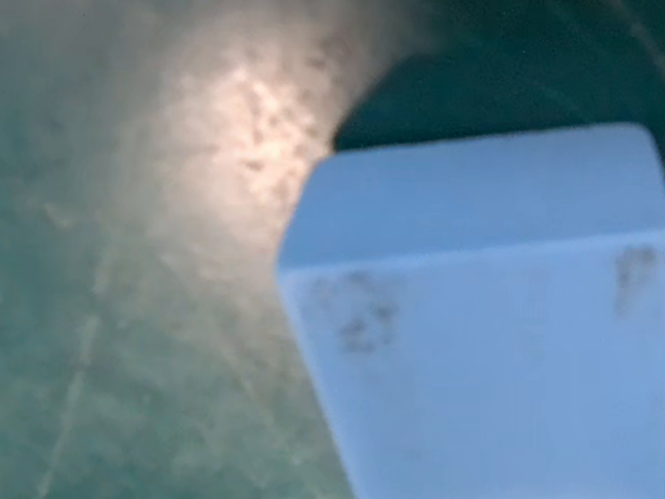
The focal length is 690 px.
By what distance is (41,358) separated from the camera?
91 mm

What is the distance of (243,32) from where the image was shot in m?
0.06

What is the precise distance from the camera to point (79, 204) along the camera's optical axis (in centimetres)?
7.5

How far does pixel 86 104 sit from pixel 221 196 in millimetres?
13

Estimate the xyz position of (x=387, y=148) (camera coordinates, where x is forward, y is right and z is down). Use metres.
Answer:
(0.062, 0.005, -0.008)

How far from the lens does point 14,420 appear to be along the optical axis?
0.10 meters

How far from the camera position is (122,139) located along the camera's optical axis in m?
0.07

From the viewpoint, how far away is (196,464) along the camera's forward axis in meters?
0.10

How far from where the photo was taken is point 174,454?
0.10 meters

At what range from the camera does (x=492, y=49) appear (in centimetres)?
5.3

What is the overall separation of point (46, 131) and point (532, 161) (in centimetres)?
4.3

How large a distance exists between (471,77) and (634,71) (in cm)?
1.4

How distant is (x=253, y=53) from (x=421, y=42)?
14 millimetres

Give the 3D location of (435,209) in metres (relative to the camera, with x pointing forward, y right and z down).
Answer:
(0.054, 0.008, -0.003)

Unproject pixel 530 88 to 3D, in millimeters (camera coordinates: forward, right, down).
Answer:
(55, 16, -12)

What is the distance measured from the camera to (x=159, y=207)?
7.3cm

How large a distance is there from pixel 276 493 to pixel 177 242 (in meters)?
0.04
